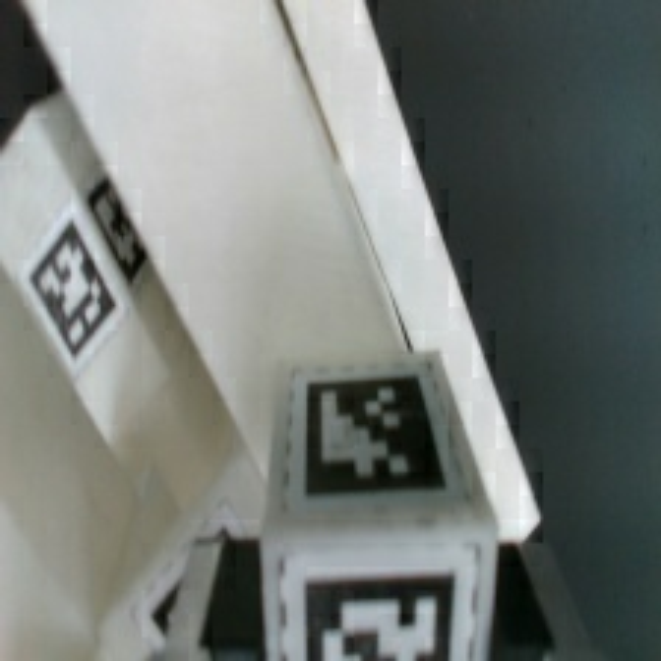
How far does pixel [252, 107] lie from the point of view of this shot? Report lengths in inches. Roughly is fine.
Roughly 3 in from the viewpoint.
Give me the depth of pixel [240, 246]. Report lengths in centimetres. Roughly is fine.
Approximately 8 cm.
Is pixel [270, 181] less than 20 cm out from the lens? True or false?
true
